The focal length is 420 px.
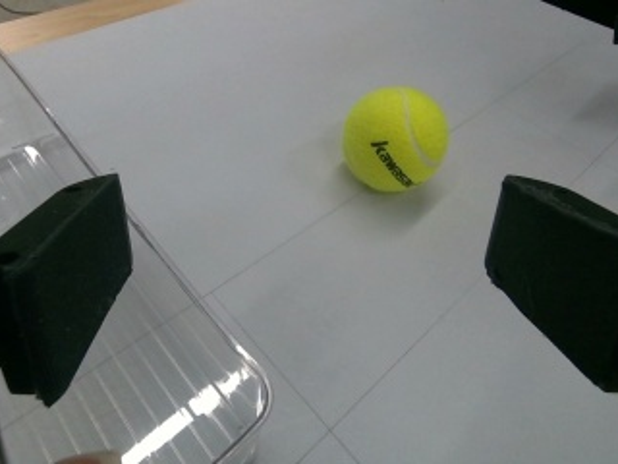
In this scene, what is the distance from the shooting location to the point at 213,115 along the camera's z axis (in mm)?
320

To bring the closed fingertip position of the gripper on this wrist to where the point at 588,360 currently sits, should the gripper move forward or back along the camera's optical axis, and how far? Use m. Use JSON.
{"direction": "back", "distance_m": 0.034}

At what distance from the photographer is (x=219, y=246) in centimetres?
24.5

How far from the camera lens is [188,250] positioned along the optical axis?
0.239 metres

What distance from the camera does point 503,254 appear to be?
0.092 metres

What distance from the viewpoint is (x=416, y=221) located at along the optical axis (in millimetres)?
281

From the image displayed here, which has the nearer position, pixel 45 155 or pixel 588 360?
pixel 588 360

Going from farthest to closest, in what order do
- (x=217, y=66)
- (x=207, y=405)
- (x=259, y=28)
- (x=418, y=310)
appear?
(x=259, y=28) > (x=217, y=66) > (x=418, y=310) > (x=207, y=405)

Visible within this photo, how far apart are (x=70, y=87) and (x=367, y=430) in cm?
32.3

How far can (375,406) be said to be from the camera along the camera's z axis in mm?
200

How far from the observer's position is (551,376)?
0.225 meters

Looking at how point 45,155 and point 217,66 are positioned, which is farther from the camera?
point 217,66

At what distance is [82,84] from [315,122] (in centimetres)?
19.1

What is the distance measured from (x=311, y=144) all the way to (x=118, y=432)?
22.3 cm

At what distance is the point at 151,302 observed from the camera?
215mm

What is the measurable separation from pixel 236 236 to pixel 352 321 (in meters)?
0.084

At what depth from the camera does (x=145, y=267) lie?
8.96 inches

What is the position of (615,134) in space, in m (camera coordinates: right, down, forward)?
(0.264, -0.084, 0.378)

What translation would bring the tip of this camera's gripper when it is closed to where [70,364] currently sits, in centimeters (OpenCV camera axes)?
(-4.1, 2.8, -3.5)

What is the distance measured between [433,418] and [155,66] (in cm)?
33.5

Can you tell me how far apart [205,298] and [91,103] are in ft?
0.643

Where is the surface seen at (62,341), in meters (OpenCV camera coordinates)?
(-0.043, 0.019, 0.070)

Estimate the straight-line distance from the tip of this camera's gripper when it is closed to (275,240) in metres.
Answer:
0.147

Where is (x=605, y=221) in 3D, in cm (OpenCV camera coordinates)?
(4.9, -0.2, 7.3)

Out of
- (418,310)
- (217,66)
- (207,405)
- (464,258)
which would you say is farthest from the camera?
(217,66)

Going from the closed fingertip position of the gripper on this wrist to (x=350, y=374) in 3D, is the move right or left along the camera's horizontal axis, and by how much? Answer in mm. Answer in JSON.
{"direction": "right", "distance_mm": 22}

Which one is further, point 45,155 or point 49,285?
point 45,155
